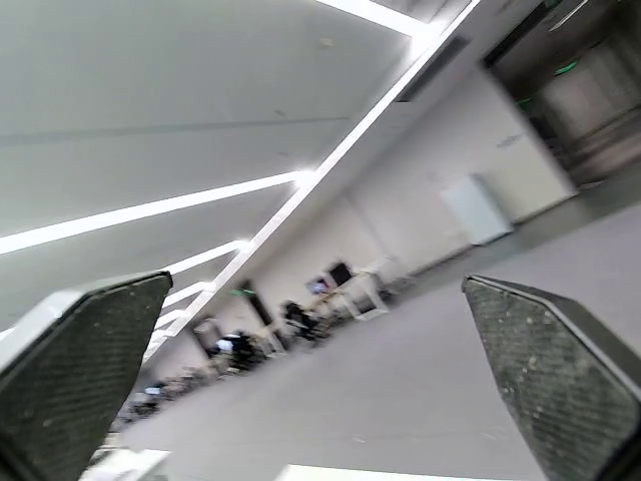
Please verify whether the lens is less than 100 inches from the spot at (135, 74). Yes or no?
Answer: Yes
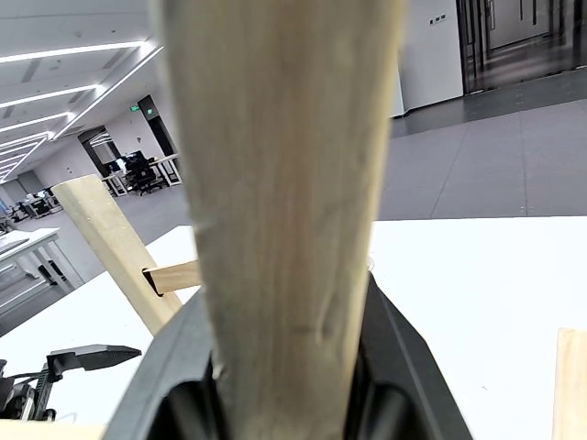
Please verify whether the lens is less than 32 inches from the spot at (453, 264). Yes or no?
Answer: Yes
